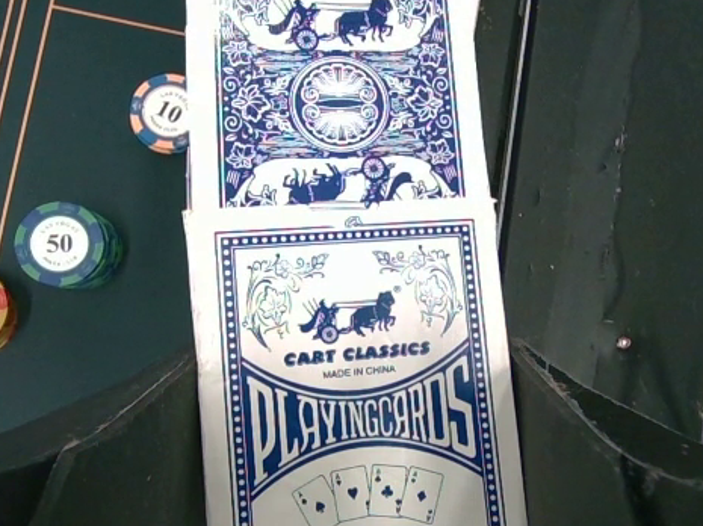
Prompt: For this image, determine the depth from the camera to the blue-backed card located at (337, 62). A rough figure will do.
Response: 0.13 m.

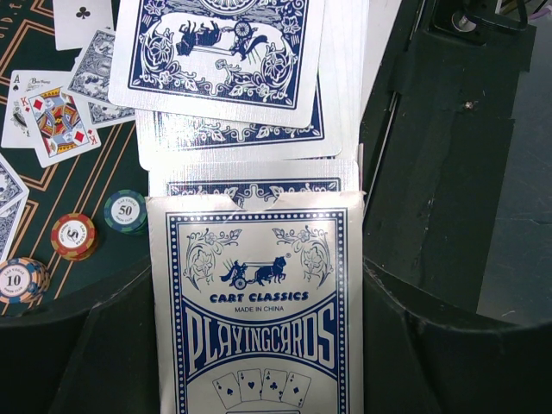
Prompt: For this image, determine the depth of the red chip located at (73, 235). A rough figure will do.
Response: 0.31 m.

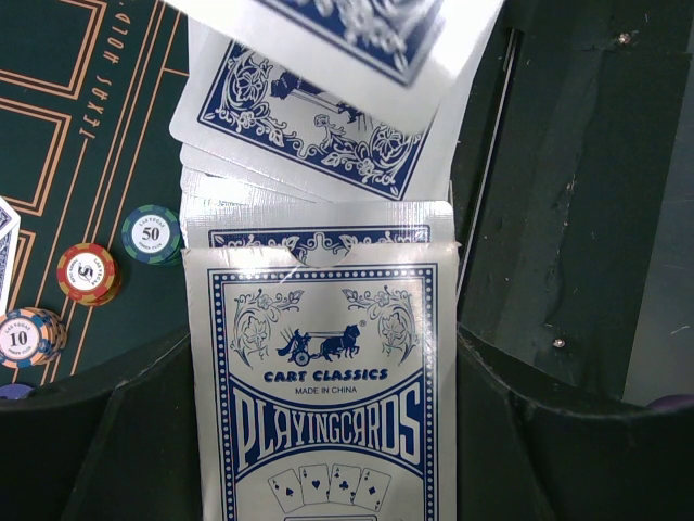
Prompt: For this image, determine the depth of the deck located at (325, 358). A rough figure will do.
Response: 0.10 m.

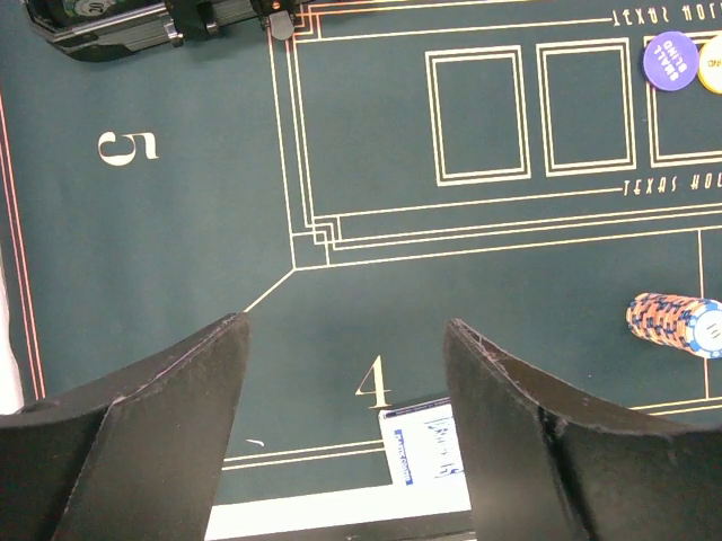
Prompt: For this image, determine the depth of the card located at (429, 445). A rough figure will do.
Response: 0.35 m.

